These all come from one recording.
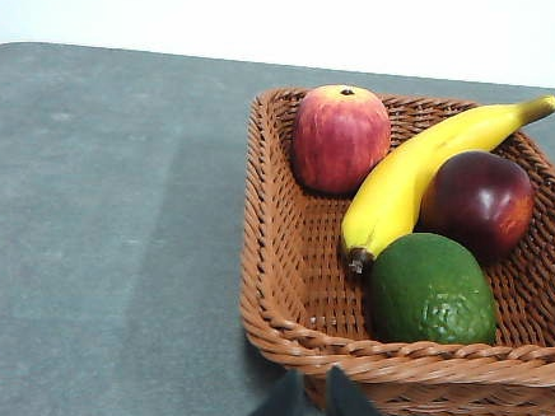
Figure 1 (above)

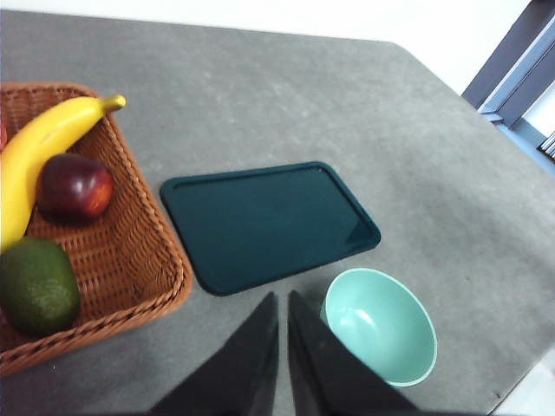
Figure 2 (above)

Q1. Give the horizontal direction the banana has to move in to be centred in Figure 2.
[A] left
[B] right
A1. [B] right

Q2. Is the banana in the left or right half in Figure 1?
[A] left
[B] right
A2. [B] right

